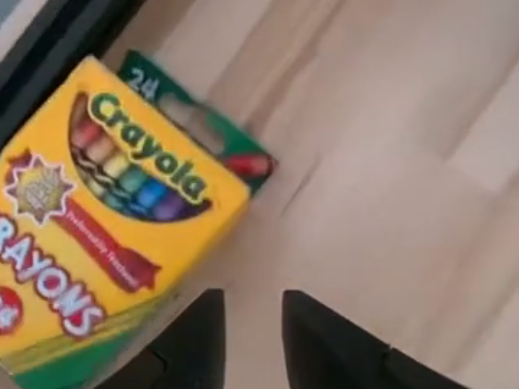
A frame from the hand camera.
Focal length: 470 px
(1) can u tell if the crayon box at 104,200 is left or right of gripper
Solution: left
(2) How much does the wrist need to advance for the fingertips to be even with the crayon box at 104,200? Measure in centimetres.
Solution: 5.0
